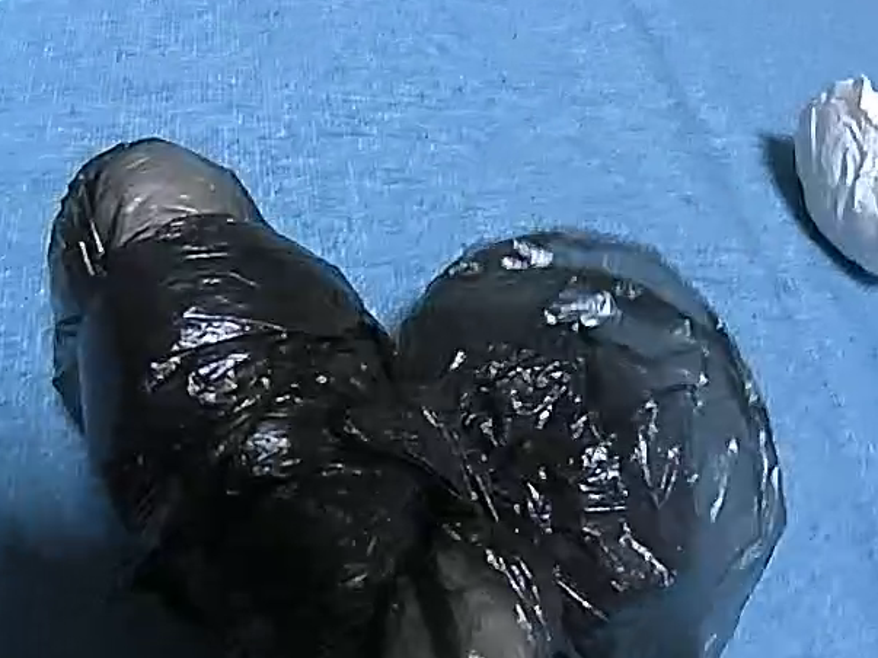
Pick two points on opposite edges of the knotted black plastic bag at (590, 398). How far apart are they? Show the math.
Physical size ≈ 6.0 cm
Edge pixels: (495, 243), (733, 630)
Size in pixels = sqrt((733 - 495)^2 + (630 - 243)^2) = 454 px
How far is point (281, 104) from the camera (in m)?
0.16
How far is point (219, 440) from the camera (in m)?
0.09
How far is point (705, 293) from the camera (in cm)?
15.3
